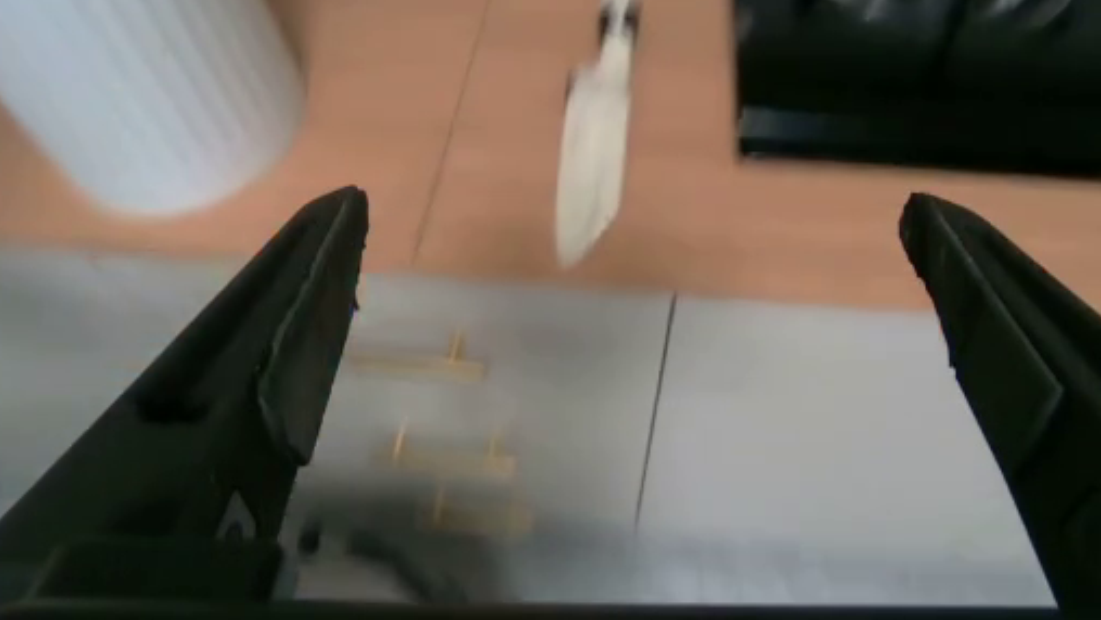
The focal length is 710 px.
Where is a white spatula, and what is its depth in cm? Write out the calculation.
Position in the image: (599, 87)
Endpoints: (567, 113), (627, 119)
Size in the image = √((627 - 567)² + (119 - 113)²) = 60 px
True size ≈ 4.0 cm
Distance from the camera = focal length · true size / size in the image = 710 · 4.0 / 60 = 47.3 cm
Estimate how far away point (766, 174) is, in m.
0.45
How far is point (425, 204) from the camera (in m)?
0.44
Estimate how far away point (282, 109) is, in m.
0.46
